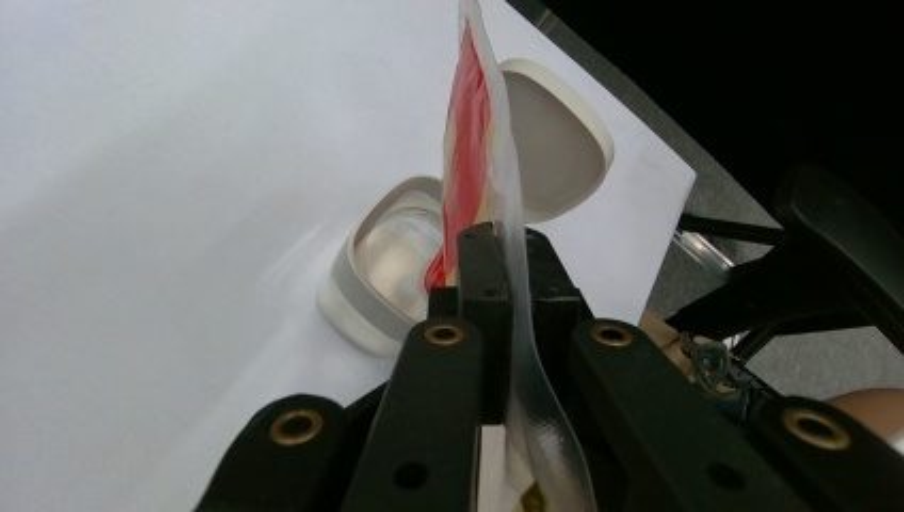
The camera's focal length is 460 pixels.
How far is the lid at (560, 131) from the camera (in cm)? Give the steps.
Actual size ≈ 6.2 cm
Endpoints: (550, 71), (573, 205)
Size in pixels = √((573 - 550)² + (205 - 71)²) = 136 px
Distance = focal length · actual size / size in pixels = 460 · 6.2 / 136 = 21.0 cm
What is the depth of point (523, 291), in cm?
8.5
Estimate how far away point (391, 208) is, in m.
0.248
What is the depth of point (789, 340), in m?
1.513
